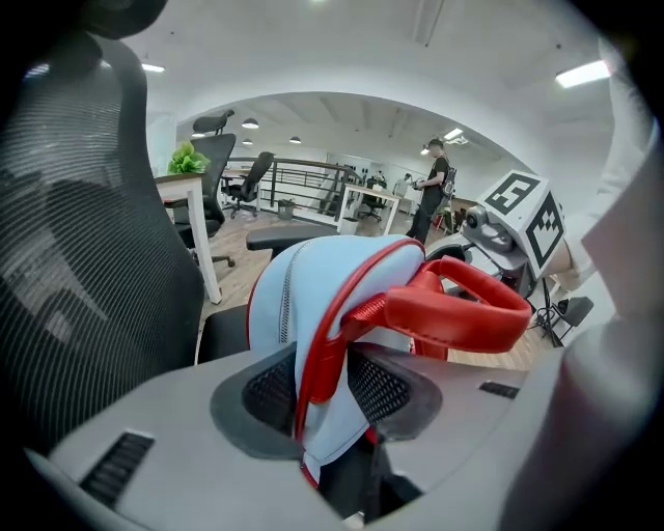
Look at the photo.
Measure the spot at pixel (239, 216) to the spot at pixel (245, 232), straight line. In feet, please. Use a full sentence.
The distance of the spot at pixel (239, 216) from the spot at pixel (245, 232) is about 2.6 ft.

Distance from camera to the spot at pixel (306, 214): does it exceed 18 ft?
no

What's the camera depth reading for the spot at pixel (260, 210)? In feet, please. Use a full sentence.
In this image, the depth of the spot at pixel (260, 210) is roughly 9.2 ft.

